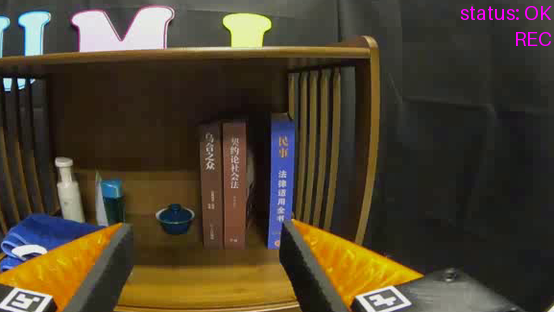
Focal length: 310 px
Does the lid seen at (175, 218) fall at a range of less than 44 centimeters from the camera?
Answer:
nope
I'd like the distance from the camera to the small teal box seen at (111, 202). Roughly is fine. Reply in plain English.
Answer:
Estimated at 51 centimeters.
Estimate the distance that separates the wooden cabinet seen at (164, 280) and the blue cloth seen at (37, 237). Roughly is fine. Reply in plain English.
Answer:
Looks like 21 centimeters.
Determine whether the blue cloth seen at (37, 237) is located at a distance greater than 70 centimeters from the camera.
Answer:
nope
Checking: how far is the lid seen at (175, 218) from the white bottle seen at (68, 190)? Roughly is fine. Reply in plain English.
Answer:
That's roughly 22 centimeters.
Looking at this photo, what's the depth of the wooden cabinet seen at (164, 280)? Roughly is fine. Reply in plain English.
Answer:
43 centimeters, roughly.
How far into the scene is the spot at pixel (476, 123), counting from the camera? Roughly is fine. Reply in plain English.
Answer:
That's 72 centimeters.
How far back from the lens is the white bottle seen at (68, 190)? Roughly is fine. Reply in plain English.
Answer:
Close to 49 centimeters.
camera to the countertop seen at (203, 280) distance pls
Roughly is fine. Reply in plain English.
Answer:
Roughly 45 centimeters.
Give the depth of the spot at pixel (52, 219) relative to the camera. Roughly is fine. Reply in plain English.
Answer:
About 43 centimeters from the camera.
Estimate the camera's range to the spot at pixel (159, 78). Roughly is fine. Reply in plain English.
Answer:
Around 59 centimeters.
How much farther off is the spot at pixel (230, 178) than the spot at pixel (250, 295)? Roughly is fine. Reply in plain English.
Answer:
About 10 centimeters further away.
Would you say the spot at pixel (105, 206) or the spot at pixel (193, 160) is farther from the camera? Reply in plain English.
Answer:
My answer is the spot at pixel (193, 160).
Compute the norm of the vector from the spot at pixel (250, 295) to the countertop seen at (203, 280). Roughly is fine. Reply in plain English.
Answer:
roughly 8 centimeters
